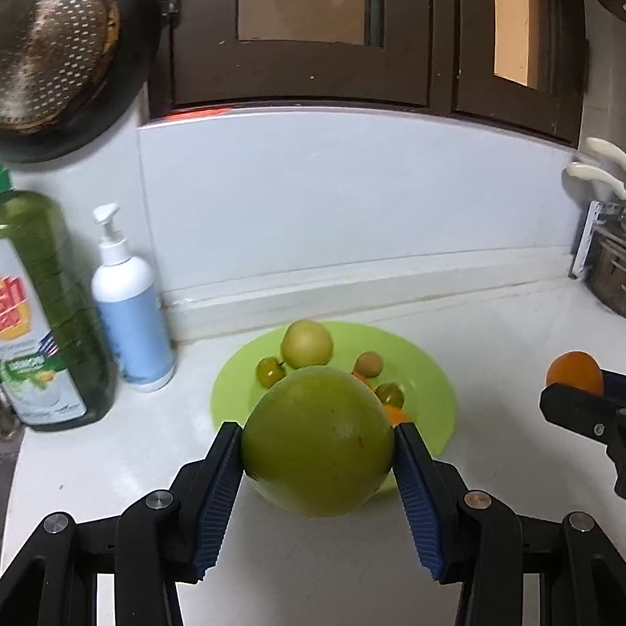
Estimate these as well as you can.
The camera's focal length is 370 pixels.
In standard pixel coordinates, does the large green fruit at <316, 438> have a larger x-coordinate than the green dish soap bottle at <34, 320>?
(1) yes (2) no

1

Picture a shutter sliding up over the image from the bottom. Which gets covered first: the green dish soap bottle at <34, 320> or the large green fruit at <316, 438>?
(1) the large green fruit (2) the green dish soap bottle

1

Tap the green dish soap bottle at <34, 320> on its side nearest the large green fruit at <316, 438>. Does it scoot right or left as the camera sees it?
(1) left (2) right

1

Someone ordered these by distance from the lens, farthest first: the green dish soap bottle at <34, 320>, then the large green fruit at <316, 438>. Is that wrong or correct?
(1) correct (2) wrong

1

